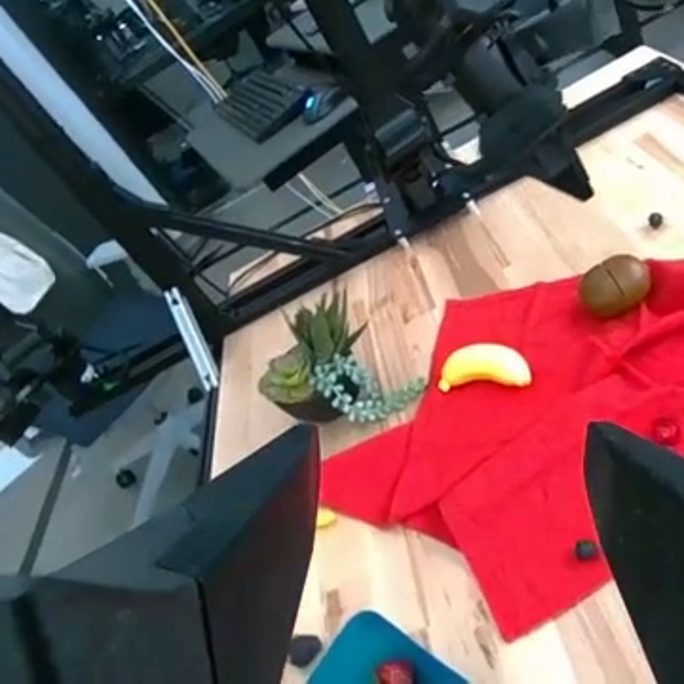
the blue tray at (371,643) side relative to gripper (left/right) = left
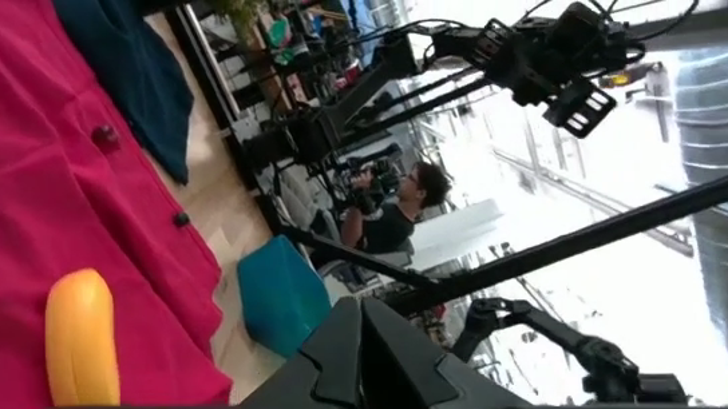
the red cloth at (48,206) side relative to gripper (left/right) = left
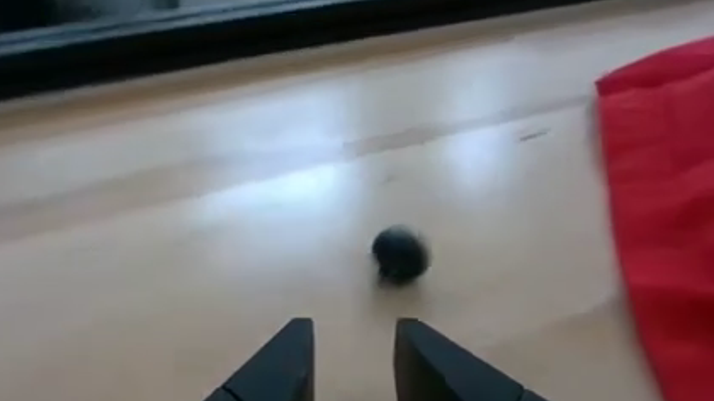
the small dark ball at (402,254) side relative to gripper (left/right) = right
